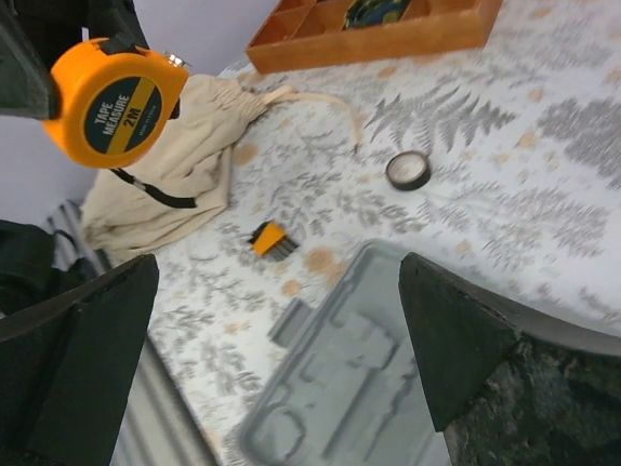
the tape measure located at (119, 88), width
In mm, please. Roughly is fine. Number only. 53
In three-dimensional space, how far apart are the cloth bag located at (186, 163) and the grey case located at (343, 403) (mm)? Roughly is fine. Number only. 382
What's the distance from my viewpoint to the grey case located at (343, 403) (mm)? Roughly is fine. Number only. 299
